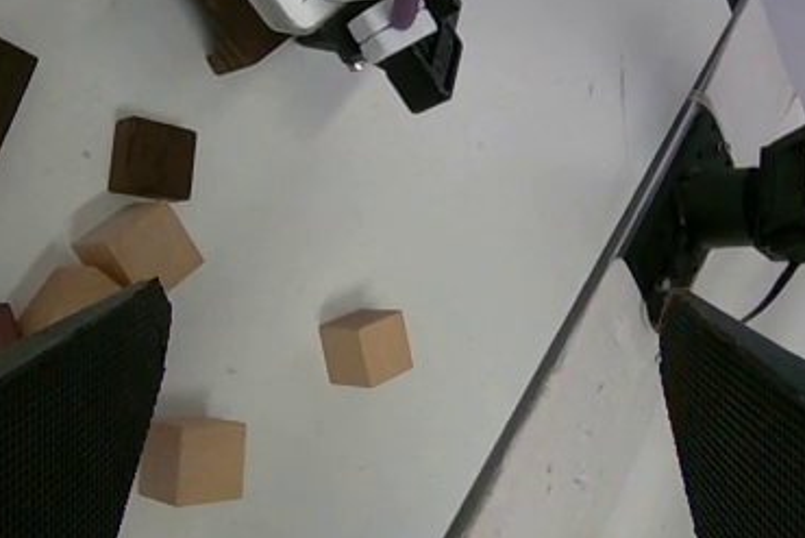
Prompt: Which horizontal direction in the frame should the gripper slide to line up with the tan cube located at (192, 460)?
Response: Left.

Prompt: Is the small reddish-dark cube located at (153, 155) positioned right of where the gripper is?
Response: No.

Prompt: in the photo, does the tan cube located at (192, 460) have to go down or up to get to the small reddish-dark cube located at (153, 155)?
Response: Up.

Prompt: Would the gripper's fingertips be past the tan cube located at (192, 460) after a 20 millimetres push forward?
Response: No.

